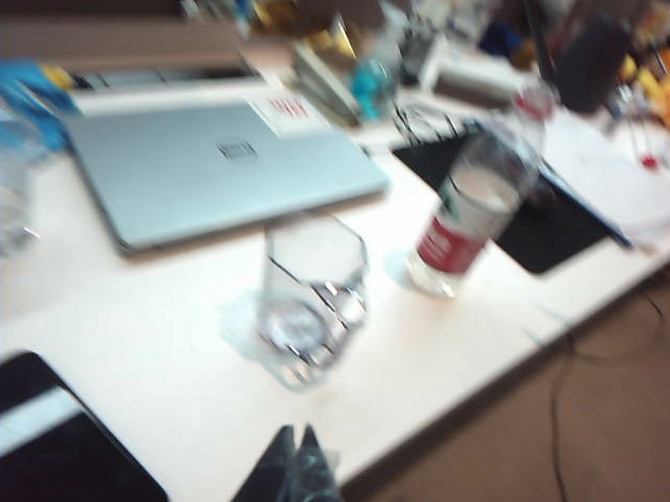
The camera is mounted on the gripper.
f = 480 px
What's the depth of pixel 612,178 in this frame? No need to be exact.
0.78 m
Pixel 230,74 or pixel 475,214: which one is nearer the camera?
Pixel 475,214
Along the optical axis, what's the offset from pixel 129,288 to pixel 420,487? No need to be exact.
0.74 m
How far from the camera would you say pixel 428,377 is? No need to be exact.
0.43 m
How far does pixel 475,214 sit from pixel 230,74? No need to be exact.
0.50 m
